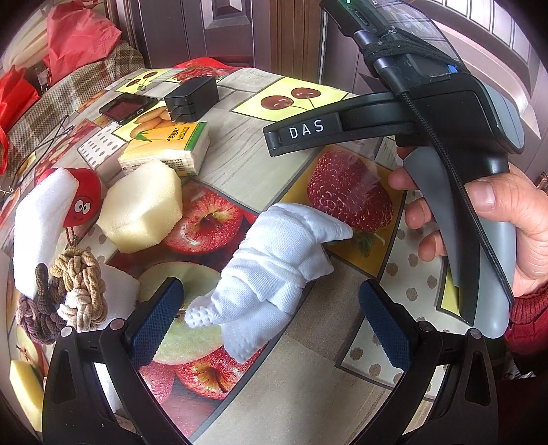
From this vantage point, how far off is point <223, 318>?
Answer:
0.080 meters
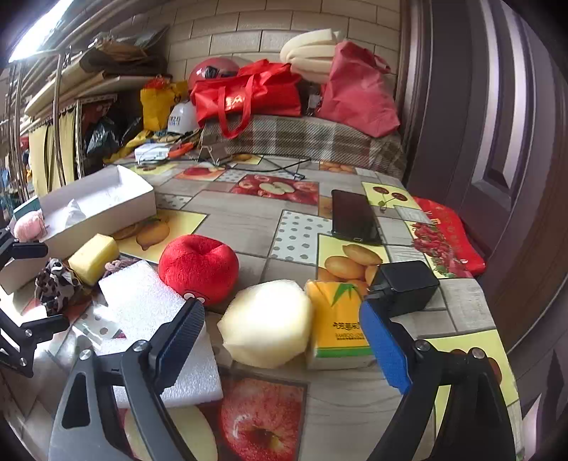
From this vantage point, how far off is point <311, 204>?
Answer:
0.368 meters
